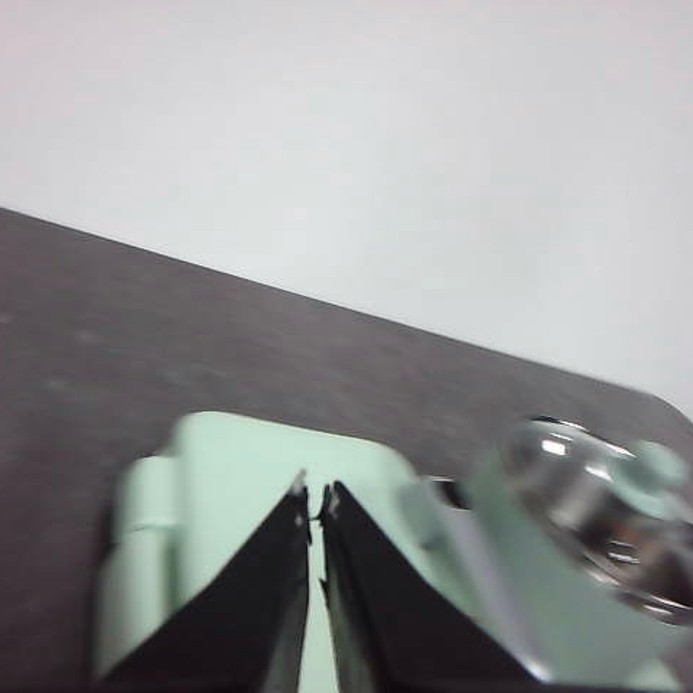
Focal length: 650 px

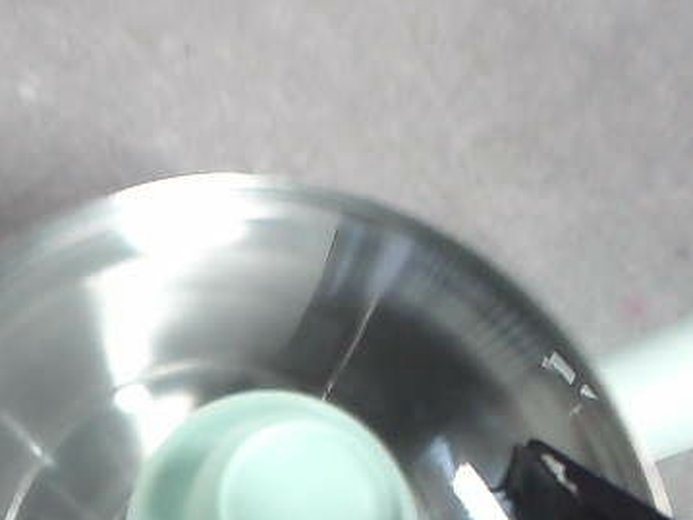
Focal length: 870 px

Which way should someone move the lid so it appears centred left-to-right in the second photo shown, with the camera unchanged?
right
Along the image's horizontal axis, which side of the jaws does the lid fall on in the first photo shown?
right
